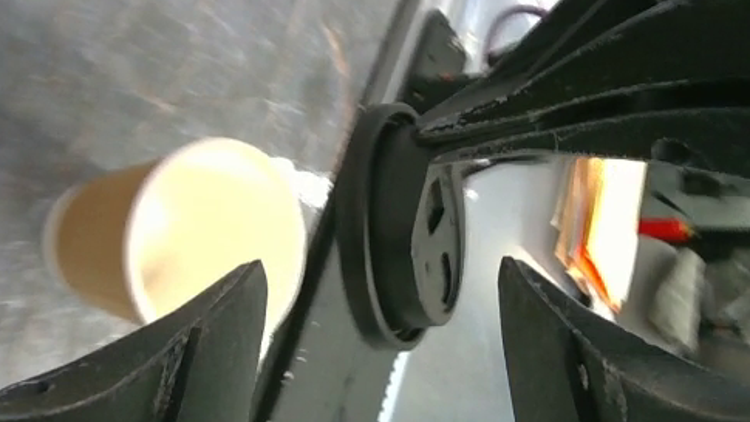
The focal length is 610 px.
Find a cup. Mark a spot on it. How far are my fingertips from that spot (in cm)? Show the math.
Where the fingertips would meet: at (381, 274), depth ≈ 14.9 cm
Cup: at (164, 226), depth ≈ 31.8 cm
Forward = object depth - fingertip depth = 31.8 - 14.9 = 16.9 cm
Right of the fingertips ≈ -11.6 cm
Down from the fingertips ≈ -0.4 cm
Straight-line distance = √(forward² + right² + down²) = √(16.9² + (-11.6)² + (-0.4)²) = 20.5 cm
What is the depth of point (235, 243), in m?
0.294
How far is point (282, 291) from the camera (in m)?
0.273
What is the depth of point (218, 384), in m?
0.106
